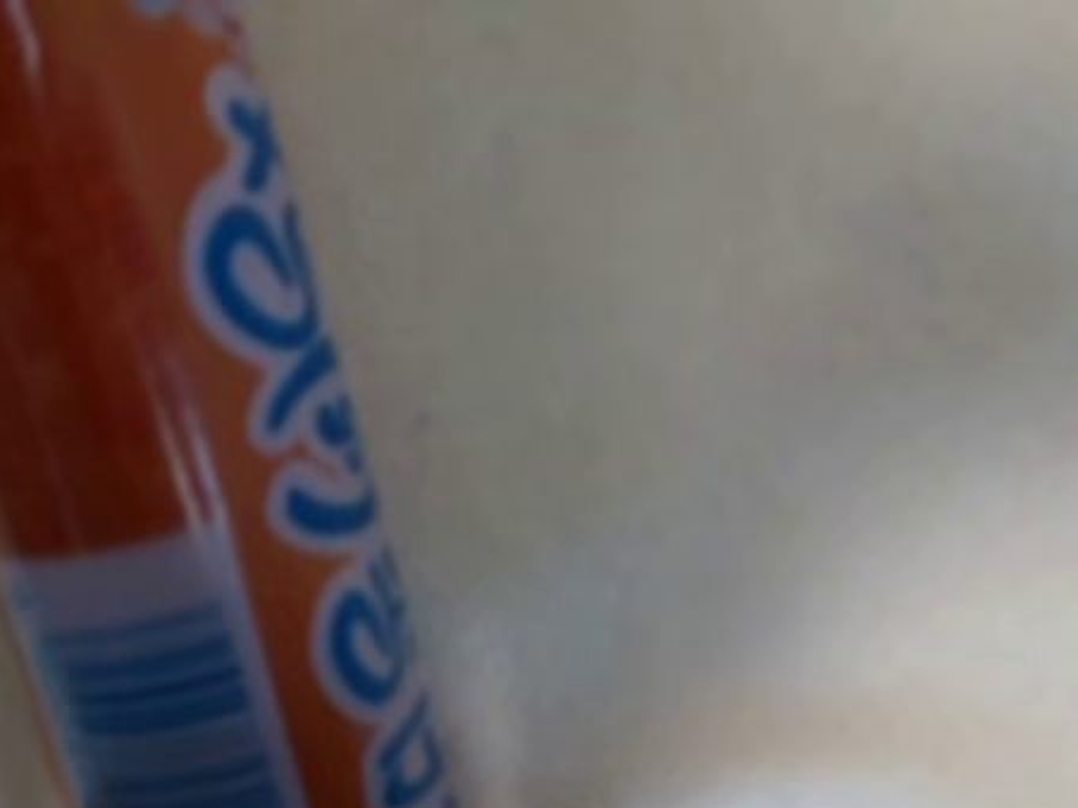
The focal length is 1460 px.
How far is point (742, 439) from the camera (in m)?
0.12
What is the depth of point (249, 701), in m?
0.10
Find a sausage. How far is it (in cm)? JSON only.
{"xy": [89, 361], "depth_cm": 8.9}
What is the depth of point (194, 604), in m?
0.09
